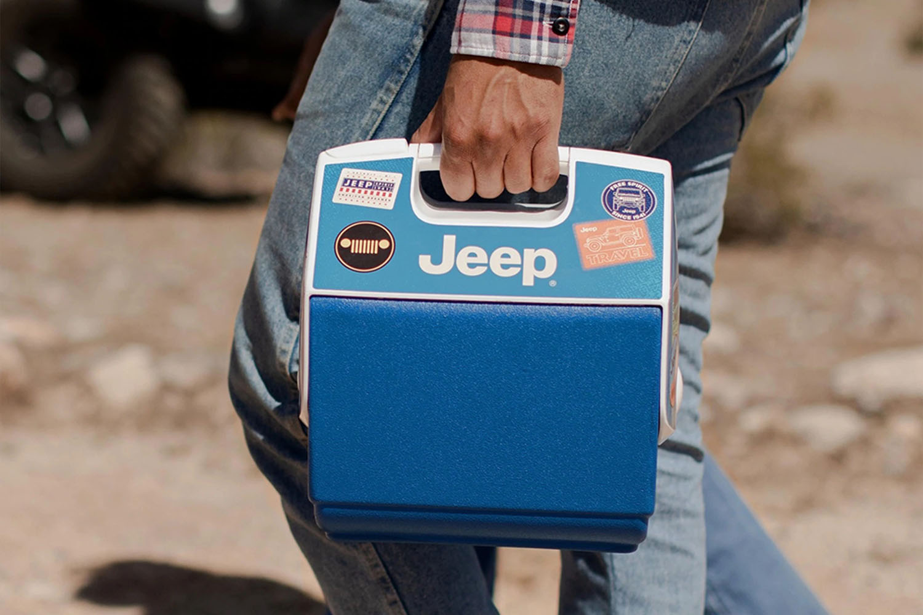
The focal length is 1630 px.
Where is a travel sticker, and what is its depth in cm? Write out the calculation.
Location: (612, 243)
Edge pixels: (577, 243), (650, 243)
Size in pixels = 650 - 577 = 73 px
Real size: about 5.6 cm
Depth = focal length * real size / size in pixels = 1630 * 5.6 / 73 = 125.0 cm
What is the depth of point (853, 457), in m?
2.877
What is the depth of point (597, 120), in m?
1.334
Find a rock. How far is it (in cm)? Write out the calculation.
Location: (827, 426)
Edge pixels: (788, 422), (864, 430)
Size in pixels = sqrt((864 - 788)^2 + (430 - 422)^2) = 76 px
Real size: about 13.8 cm
Depth = focal length * real size / size in pixels = 1630 * 13.8 / 76 = 296.0 cm
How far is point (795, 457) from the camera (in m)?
2.881
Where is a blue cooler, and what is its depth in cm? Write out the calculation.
Location: (488, 352)
Edge pixels: (439, 147), (522, 546)
Size in pixels = sqrt((522 - 439)^2 + (546 - 147)^2) = 408 px
Real size: about 31.2 cm
Depth = focal length * real size / size in pixels = 1630 * 31.2 / 408 = 124.6 cm
